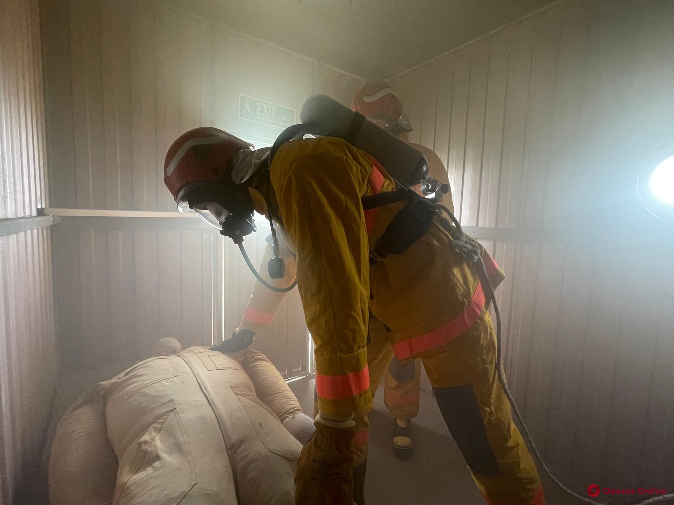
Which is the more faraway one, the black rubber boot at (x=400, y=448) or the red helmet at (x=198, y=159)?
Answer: I think the black rubber boot.
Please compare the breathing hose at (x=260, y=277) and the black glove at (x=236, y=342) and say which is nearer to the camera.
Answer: The breathing hose, it seems.
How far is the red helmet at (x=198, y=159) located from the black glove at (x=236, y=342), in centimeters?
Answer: I get 81 cm.
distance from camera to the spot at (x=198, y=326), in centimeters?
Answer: I'd say 187 cm.
